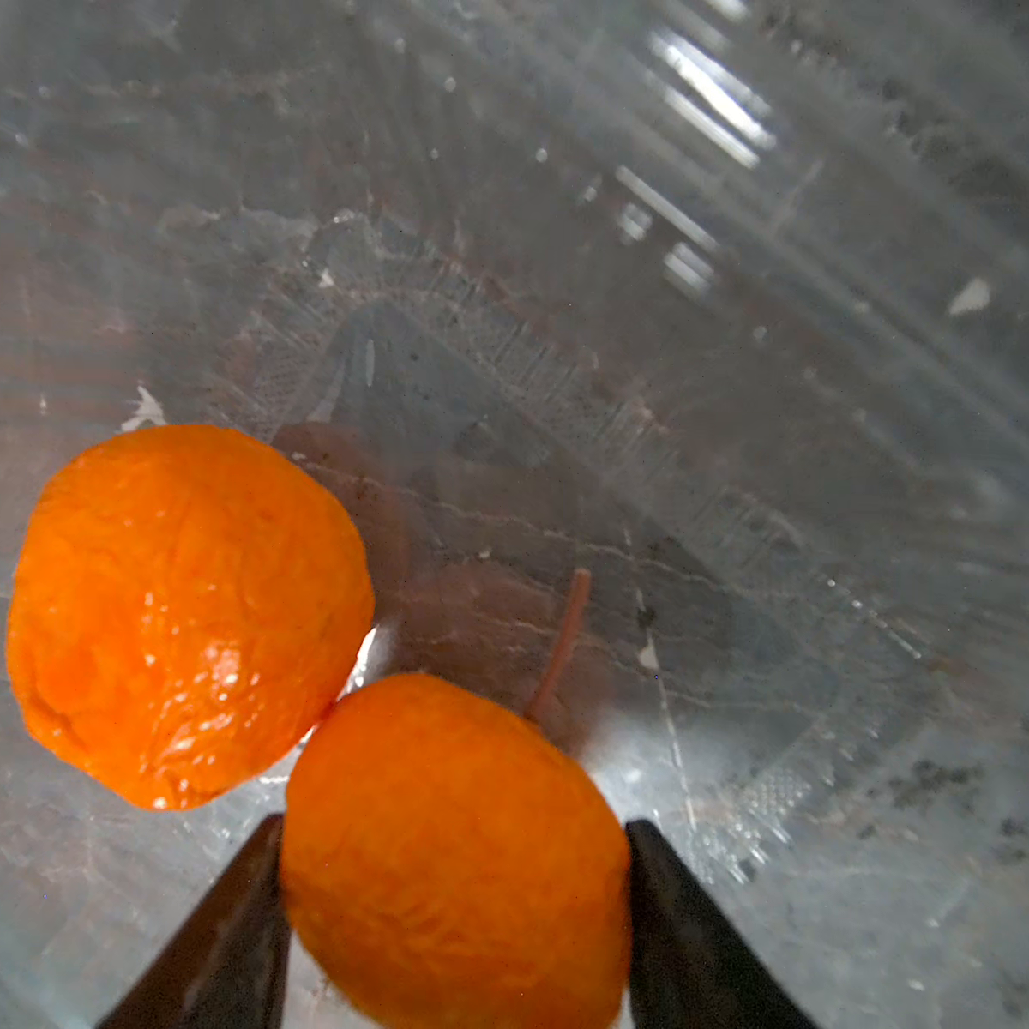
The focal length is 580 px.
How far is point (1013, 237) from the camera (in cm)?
9.0
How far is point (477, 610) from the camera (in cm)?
11.5
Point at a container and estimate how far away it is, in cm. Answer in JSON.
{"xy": [714, 302], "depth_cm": 9.8}
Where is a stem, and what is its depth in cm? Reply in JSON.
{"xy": [583, 576], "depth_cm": 11.0}
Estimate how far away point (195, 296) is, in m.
0.11
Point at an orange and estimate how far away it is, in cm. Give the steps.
Location: (195, 598)
Edges: (32, 517), (329, 708)
Size in the image = √((329 - 32)² + (708 - 517)²) = 353 px
Actual size ≈ 5.2 cm
Distance from the camera = focal length × actual size / size in the image = 580 × 5.2 / 353 = 8.5 cm
